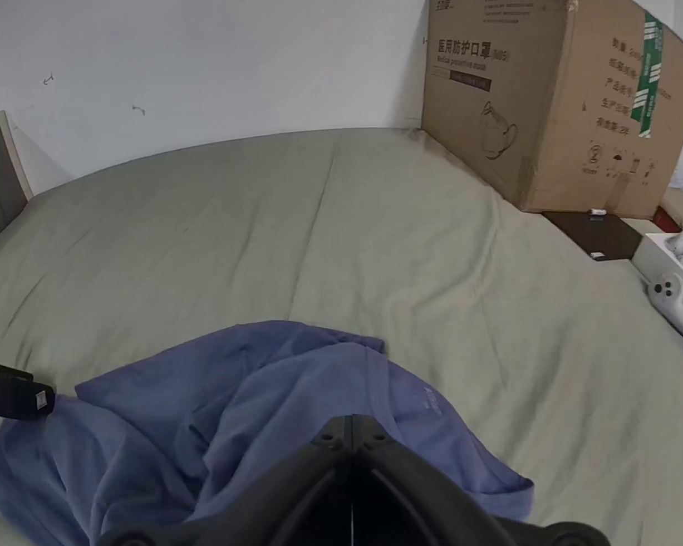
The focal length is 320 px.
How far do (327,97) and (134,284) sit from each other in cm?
80.4

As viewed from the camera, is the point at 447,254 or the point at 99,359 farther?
the point at 447,254

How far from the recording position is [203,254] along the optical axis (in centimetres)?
42.8

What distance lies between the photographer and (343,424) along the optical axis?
9.9 cm

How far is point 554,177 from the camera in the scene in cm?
49.6

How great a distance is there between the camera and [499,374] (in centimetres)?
27.1

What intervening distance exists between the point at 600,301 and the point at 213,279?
0.527 m

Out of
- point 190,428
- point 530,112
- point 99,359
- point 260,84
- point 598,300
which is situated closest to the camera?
point 190,428

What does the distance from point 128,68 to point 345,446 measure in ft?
3.742

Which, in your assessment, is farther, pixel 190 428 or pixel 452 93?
pixel 452 93

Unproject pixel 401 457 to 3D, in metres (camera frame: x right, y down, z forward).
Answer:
(0.016, 0.051, 0.076)

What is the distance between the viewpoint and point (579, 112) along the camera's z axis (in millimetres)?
410

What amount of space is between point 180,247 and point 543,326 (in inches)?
20.00

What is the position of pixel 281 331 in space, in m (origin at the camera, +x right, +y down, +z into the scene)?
(-0.058, 0.057, 0.301)

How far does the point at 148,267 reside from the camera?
41.1 centimetres

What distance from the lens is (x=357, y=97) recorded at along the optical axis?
2.997 feet

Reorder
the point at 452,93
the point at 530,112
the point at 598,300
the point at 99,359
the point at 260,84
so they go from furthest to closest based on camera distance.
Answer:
the point at 260,84
the point at 452,93
the point at 530,112
the point at 598,300
the point at 99,359

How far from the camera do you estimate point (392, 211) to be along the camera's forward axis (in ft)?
1.671

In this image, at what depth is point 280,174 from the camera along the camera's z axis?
64.6 centimetres

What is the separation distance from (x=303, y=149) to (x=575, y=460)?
81.8 cm

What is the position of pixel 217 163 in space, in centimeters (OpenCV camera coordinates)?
(-31.1, -27.8, 73.2)

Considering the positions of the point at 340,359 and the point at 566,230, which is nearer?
the point at 340,359

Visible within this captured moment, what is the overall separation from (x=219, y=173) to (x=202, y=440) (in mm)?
605
